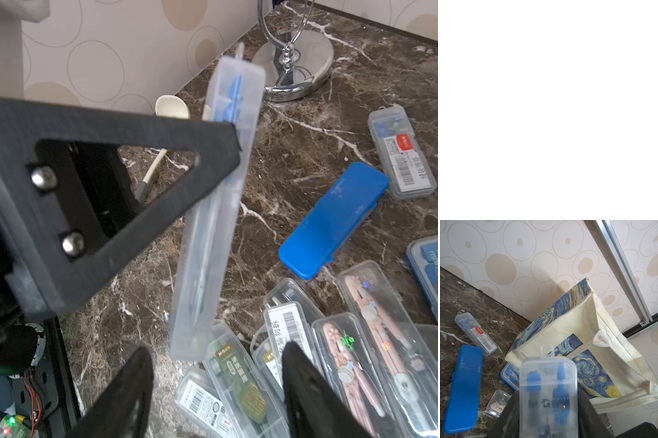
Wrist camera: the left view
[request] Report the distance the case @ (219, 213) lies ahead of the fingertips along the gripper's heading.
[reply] 0.03 m
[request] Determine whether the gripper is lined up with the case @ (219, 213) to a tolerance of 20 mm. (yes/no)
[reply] No
